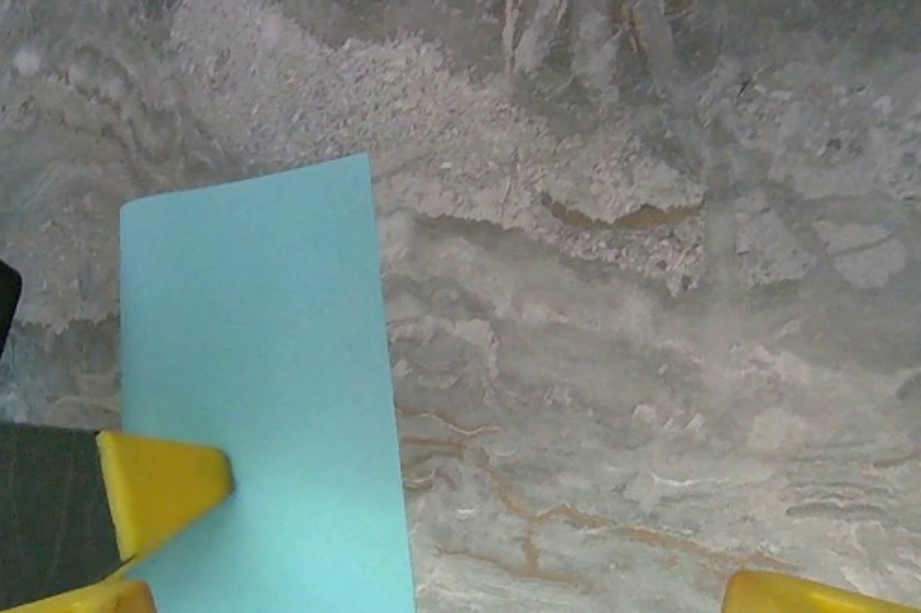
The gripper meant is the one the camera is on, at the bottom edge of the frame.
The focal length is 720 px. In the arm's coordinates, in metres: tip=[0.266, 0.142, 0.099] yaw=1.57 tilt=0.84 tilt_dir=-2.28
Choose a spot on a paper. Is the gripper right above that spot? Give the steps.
Paper: at (264, 486)
Going straight down, the gripper lands at: (687, 513)
Offset right in the picture ≈ -0.142 m
Offset up in the picture ≈ -0.004 m
Picture right, in the arm's axes = (cos(yaw), sin(yaw)) = (cos(1.57), sin(1.57)) = (0.001, 1.000)
Picture up, in the arm's axes = (-sin(yaw), cos(yaw)) = (-1.000, 0.001)
Move = offset right * picture right + offset up * picture up = -0.142 * (0.001, 1.000) + (-0.004) * (-1.000, 0.001) = (0.004, -0.142) m
New position = tip + move = (0.266, 0.142) + (0.004, -0.142) = (0.270, 0.000) m
Distance to move = sqrt(0.004^2 + (-0.142)^2) = 0.142 m
Lined up (within 0.02 m)? 0.142 >= 0.02, so no
